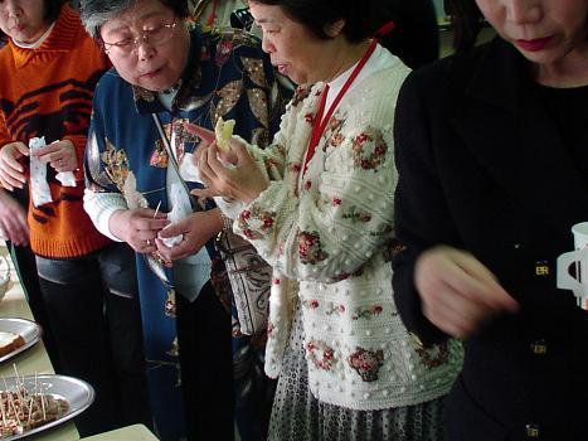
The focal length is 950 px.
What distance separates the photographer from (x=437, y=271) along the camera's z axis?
1.19 meters

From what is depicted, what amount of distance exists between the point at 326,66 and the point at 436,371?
630 millimetres

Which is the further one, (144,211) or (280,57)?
(144,211)

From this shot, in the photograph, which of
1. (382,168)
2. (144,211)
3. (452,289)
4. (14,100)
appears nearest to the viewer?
(452,289)

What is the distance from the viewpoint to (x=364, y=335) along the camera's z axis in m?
1.80

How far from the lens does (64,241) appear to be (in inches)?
105

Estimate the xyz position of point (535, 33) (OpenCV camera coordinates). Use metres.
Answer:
(0.29, -0.23, 1.17)

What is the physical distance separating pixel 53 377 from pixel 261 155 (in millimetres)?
603

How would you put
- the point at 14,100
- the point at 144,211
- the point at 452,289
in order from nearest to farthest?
the point at 452,289
the point at 144,211
the point at 14,100

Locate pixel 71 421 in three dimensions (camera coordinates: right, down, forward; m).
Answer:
(-0.40, 0.36, 1.73)

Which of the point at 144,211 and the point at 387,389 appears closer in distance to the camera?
the point at 387,389

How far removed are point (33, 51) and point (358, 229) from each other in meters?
1.39

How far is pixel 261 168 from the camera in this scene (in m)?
1.88

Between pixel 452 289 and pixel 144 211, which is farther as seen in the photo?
pixel 144 211

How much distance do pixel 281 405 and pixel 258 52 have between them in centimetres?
85

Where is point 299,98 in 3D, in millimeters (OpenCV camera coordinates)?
(11, -262, 2048)

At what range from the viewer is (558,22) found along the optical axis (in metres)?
1.16

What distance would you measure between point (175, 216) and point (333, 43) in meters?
0.64

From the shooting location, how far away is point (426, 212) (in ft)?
4.27

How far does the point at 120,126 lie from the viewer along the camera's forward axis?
2.34 metres

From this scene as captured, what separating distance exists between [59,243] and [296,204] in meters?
1.10

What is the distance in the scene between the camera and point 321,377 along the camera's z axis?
73.6 inches

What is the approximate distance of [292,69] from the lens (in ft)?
6.25
